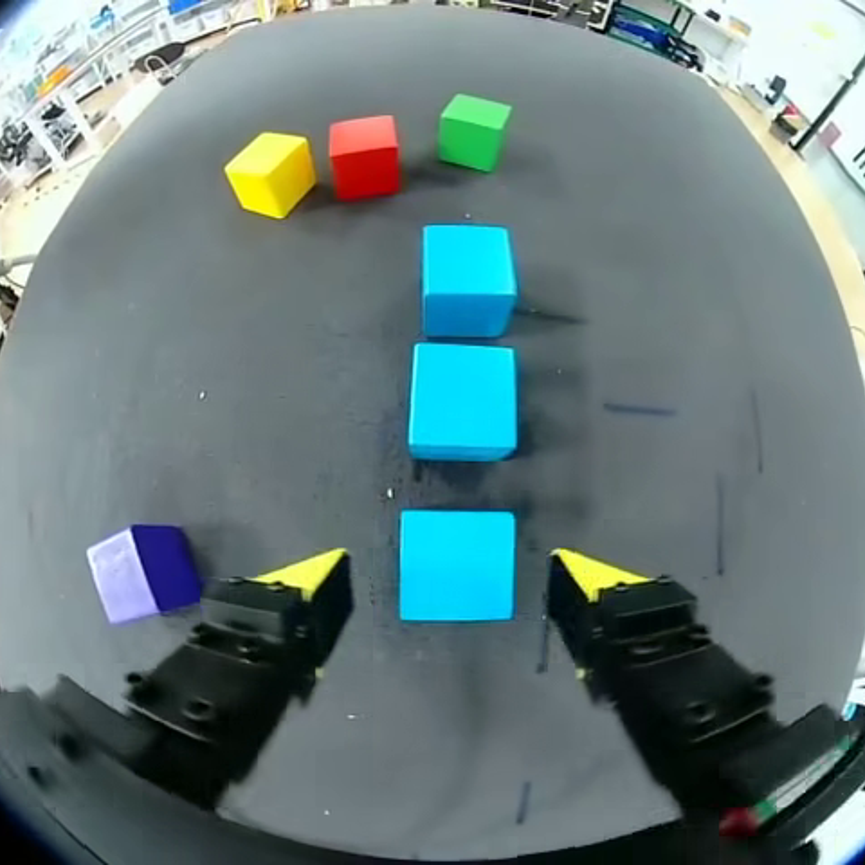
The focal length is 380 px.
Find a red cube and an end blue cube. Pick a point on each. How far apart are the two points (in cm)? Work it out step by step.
Red cube: pixel (364, 157), depth ≈ 13.2 cm
End blue cube: pixel (456, 564), depth ≈ 9.4 cm
Difference across the image ≈ 15.6 cm
Depth difference = 13.2 - 9.4 = 3.8 cm
Distance = sqrt(difference across the image^2 + depth difference^2) = sqrt(15.6^2 + 3.8^2) = 16.1 cm
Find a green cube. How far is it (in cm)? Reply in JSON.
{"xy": [474, 132], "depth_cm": 14.5}
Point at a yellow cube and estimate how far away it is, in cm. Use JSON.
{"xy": [269, 175], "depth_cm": 12.3}
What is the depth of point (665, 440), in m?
0.141
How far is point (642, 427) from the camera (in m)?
0.141
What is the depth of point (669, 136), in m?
0.207
